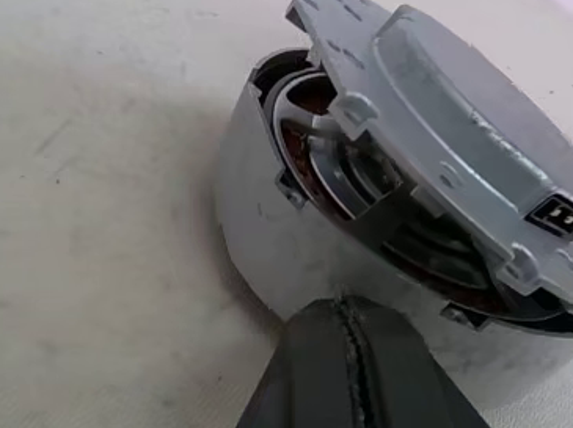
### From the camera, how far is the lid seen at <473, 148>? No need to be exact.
11 cm

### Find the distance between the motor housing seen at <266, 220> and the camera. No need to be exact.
11 cm

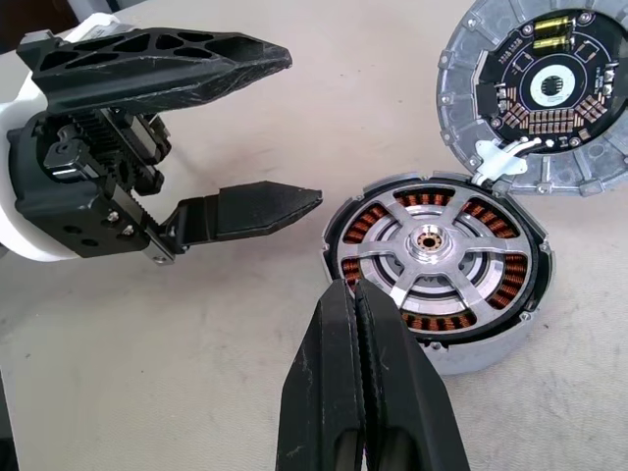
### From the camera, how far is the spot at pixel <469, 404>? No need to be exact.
14 cm

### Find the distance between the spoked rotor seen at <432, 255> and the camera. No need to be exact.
16 cm

